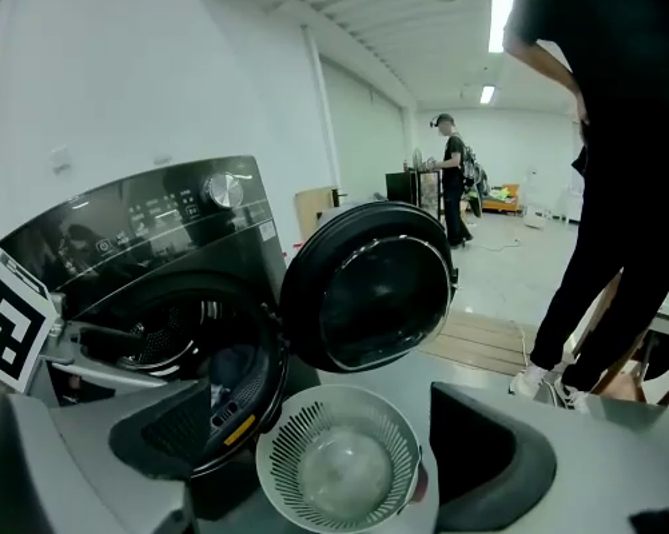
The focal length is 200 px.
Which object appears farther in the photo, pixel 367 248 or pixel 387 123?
pixel 387 123

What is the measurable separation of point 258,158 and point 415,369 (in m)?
1.525

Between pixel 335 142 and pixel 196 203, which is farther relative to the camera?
pixel 335 142

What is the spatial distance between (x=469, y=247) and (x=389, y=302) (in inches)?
110.37

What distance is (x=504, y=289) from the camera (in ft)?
5.154

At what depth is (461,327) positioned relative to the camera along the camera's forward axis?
1100mm

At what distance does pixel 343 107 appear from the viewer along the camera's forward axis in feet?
7.174

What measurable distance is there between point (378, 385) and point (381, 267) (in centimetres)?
58.1

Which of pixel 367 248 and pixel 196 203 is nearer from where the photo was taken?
pixel 196 203

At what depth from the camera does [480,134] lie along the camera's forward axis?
366.3cm

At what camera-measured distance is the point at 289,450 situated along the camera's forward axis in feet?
1.391

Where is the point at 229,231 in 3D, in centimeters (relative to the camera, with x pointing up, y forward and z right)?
(6.4, 32.1, -18.1)

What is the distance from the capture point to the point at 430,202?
9.845 ft

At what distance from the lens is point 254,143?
3.897 feet

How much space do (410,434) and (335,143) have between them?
2.465 meters

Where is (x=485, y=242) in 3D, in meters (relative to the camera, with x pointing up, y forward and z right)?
(0.415, 2.718, 2.286)

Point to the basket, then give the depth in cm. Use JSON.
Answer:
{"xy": [339, 458], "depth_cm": 48.1}

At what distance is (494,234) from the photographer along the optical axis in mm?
3014
